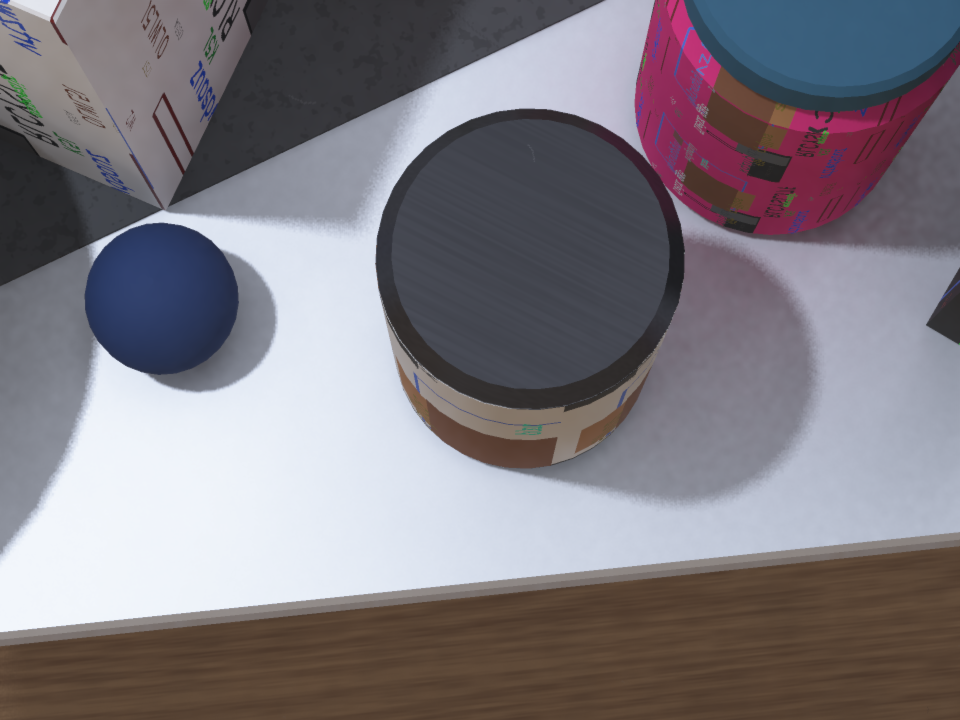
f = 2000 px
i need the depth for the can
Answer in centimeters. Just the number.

47.2

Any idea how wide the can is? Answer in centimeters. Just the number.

7.3

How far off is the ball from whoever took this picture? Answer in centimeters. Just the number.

54.1

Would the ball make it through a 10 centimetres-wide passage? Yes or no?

Yes

